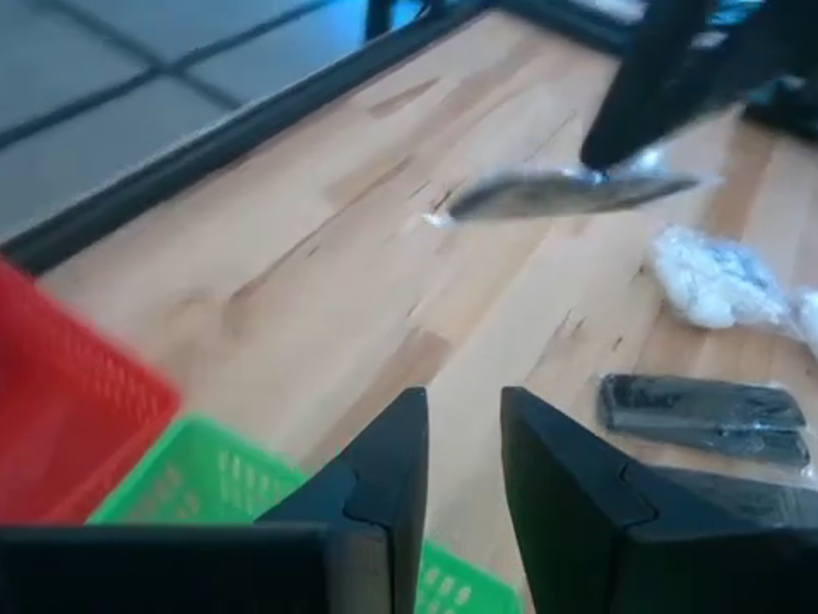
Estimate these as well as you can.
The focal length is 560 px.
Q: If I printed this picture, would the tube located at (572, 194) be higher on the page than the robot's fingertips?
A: yes
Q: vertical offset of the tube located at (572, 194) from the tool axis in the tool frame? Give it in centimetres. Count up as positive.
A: 3.1
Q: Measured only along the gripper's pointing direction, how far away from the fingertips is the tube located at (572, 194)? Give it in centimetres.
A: 7.6
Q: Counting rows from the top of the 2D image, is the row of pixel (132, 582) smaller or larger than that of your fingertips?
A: larger
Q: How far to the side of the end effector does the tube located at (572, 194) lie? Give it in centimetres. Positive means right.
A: 3.6
